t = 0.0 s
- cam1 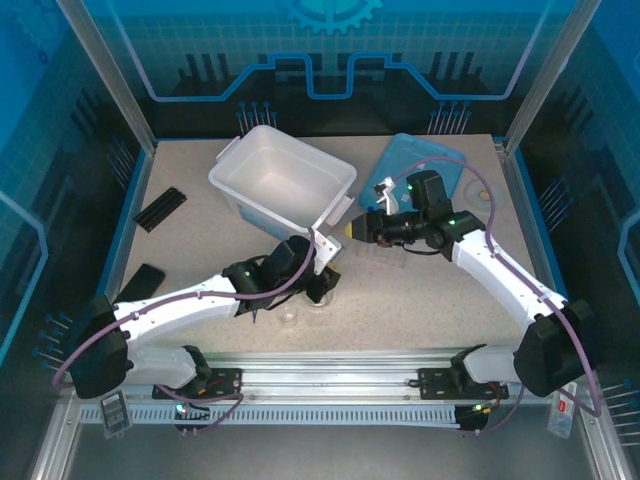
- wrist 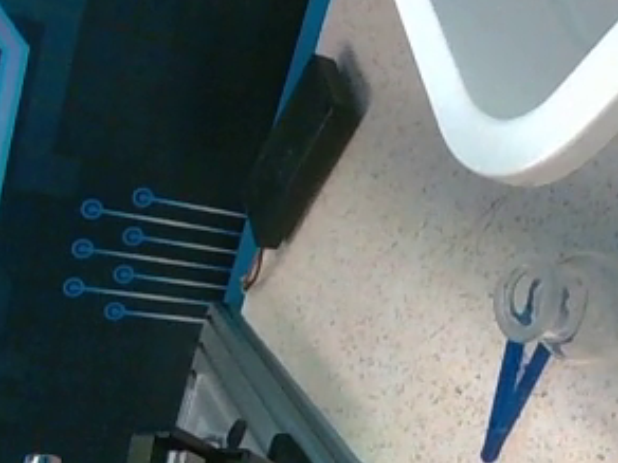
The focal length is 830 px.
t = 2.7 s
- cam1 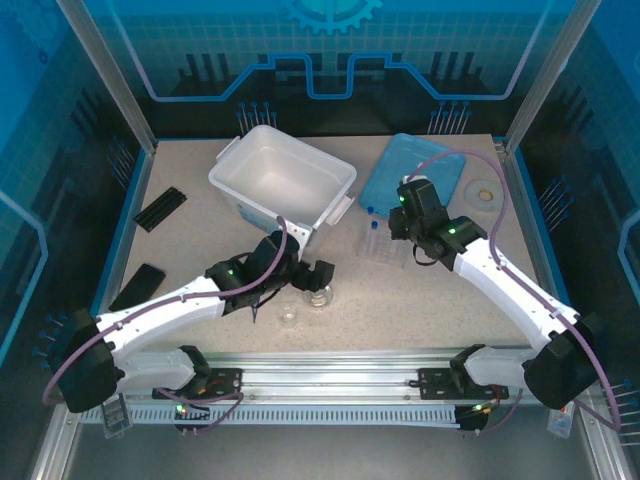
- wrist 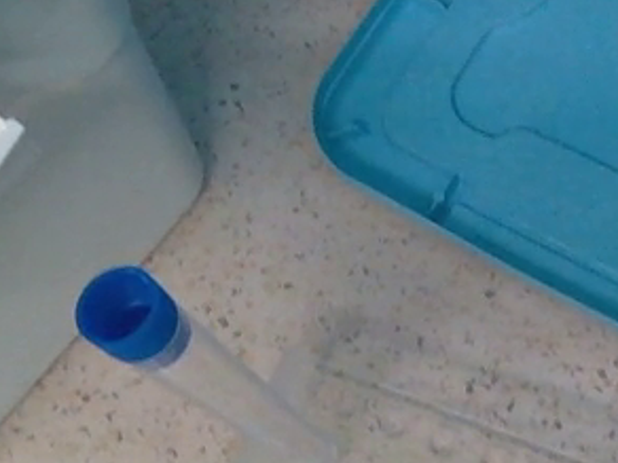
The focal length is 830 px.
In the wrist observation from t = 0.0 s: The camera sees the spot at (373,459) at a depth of 20.2 inches.
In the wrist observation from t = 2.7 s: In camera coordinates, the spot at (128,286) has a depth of 6.1 inches.
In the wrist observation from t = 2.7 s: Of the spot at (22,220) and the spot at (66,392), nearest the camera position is the spot at (22,220).
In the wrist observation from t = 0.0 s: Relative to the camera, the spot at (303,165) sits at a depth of 24.5 inches.
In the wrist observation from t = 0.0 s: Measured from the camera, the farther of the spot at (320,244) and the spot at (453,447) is the spot at (320,244).
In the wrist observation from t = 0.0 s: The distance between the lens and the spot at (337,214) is 24.2 inches.
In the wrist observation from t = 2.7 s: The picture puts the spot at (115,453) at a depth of 12.3 inches.
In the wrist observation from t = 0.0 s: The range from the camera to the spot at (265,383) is 26.2 inches.
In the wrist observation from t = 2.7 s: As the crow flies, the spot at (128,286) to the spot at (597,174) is 8.4 inches.
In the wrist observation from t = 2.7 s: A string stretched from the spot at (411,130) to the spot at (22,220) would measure 5.9 inches.
